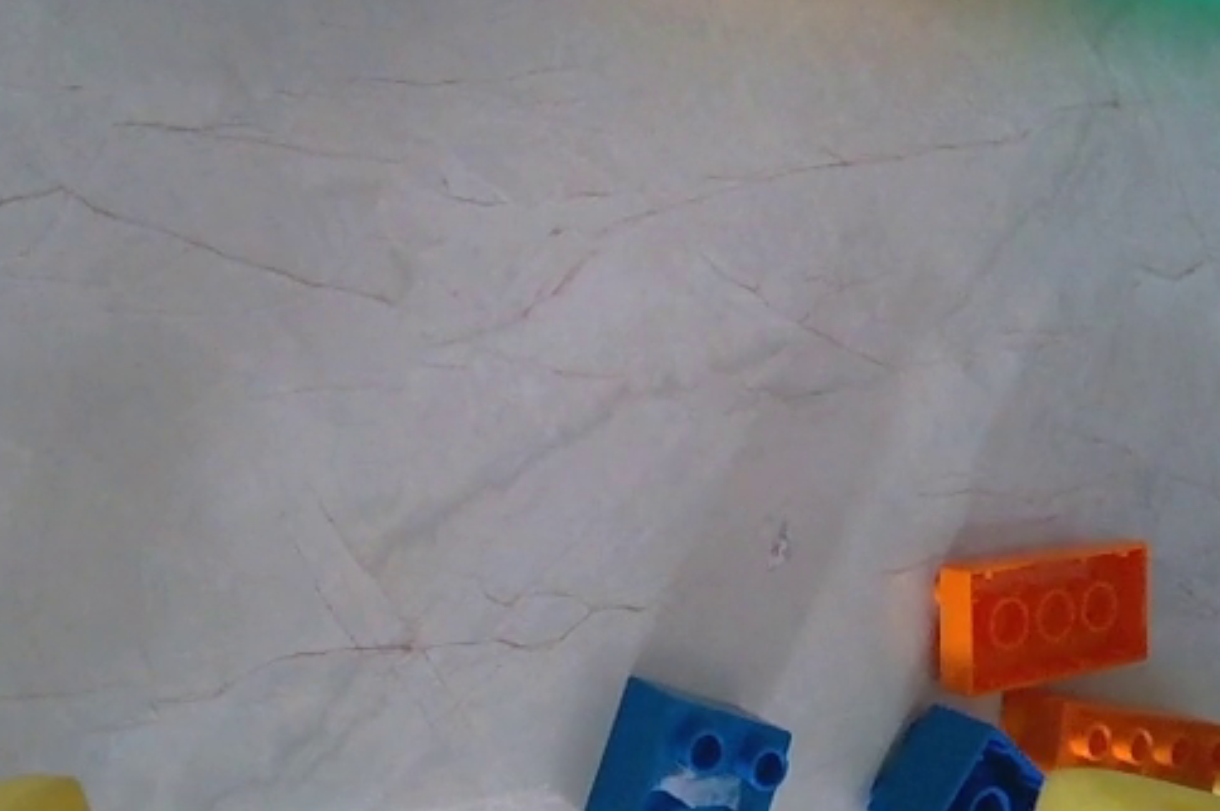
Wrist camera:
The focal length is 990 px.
<question>Which way must the camera pan, left or right, for the smaller orange lego at (1034, 618) to leave the frame without ever passing the middle?</question>
<answer>left</answer>
<question>Which side border of the image, left or right, has more space between it and the smaller orange lego at (1034, 618)?</question>
<answer>left</answer>
